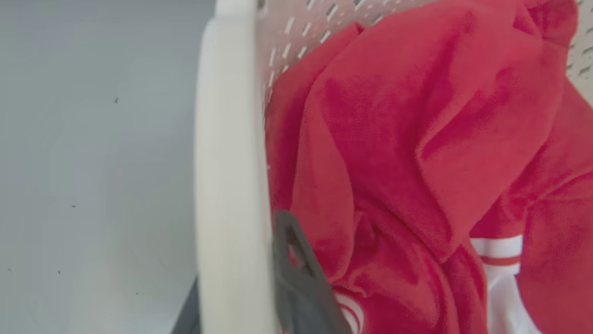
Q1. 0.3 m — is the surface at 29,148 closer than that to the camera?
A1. yes

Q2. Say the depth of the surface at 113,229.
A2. 0.205 m

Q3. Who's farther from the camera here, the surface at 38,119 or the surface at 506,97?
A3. the surface at 38,119

